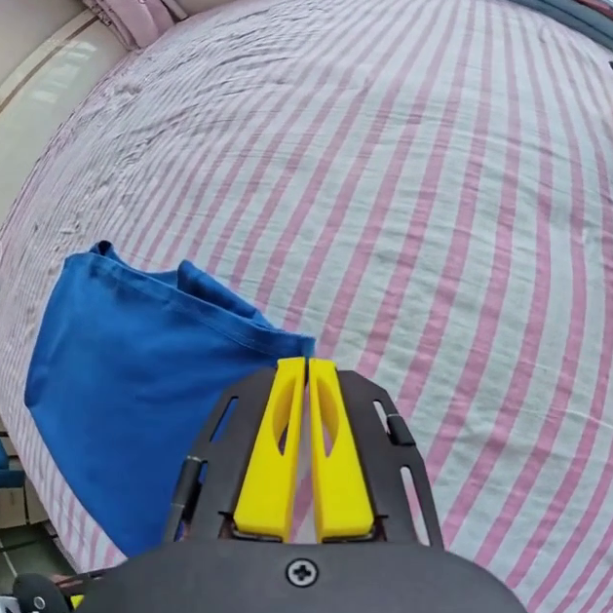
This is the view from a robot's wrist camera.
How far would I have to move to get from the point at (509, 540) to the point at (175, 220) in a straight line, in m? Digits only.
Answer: 0.432
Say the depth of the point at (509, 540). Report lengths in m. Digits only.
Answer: 0.104
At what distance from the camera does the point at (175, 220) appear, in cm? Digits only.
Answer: 29.8
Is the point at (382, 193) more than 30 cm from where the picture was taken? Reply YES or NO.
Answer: NO
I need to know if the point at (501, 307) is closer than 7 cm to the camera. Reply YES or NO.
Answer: NO
